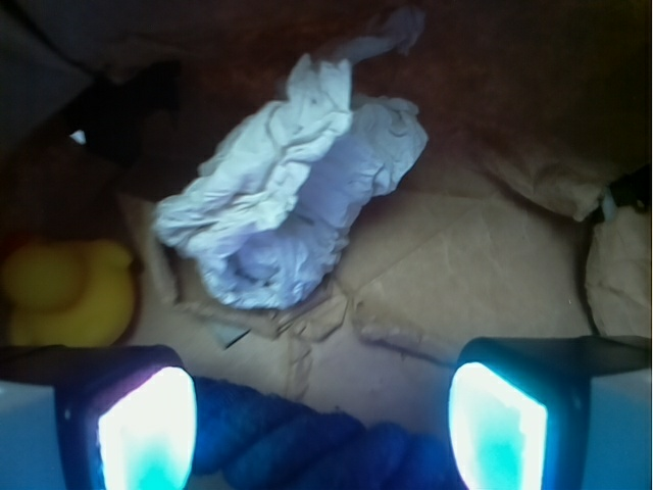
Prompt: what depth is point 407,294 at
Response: 4.0 inches

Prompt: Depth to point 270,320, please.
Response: 3.7 inches

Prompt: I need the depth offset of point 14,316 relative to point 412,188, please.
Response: -1.4 inches

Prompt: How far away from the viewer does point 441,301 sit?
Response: 3.9 inches

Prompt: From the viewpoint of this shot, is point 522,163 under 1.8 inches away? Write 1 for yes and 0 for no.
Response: 0

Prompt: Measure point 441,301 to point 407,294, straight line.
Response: 0.4 inches

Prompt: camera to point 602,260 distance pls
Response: 3.8 inches

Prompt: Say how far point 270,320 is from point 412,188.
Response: 2.5 inches

